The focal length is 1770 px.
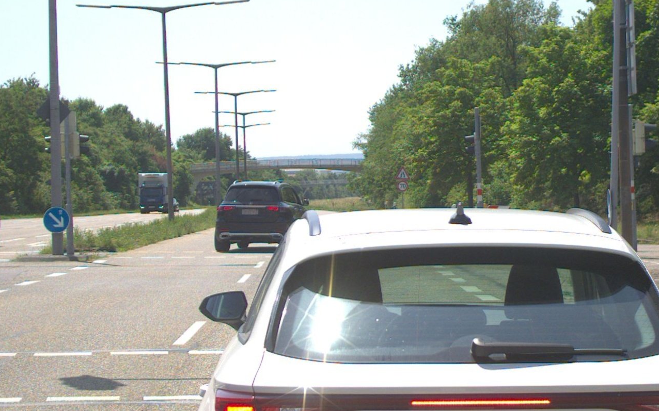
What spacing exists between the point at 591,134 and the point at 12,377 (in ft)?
167

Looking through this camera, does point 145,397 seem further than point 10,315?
No

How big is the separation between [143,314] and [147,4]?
49.4 meters

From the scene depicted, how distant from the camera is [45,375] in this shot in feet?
48.3

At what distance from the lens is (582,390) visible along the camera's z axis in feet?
15.7

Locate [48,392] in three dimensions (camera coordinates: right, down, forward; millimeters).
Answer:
(-2112, 1399, 13328)

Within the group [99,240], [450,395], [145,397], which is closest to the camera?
[450,395]

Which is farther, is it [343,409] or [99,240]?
[99,240]

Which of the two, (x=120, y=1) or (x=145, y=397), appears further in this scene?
(x=120, y=1)

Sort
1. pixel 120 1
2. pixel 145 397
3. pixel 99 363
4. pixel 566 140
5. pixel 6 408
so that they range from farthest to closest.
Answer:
pixel 120 1 > pixel 566 140 > pixel 99 363 > pixel 145 397 > pixel 6 408

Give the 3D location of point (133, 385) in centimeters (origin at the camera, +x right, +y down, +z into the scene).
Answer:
(-153, 140, 1378)

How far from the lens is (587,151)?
6321 centimetres

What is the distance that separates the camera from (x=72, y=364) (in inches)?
610

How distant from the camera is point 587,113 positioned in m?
65.0

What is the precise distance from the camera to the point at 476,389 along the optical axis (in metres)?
4.78

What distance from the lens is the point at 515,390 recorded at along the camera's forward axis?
4.80 metres

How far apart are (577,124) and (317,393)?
6043cm

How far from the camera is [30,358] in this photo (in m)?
16.1

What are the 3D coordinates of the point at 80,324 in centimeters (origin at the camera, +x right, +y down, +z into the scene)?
(-279, 133, 1990)

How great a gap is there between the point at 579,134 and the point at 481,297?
58899 mm

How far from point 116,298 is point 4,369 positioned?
961cm

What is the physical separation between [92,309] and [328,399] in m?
18.1

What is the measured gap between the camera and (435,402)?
4.76 m
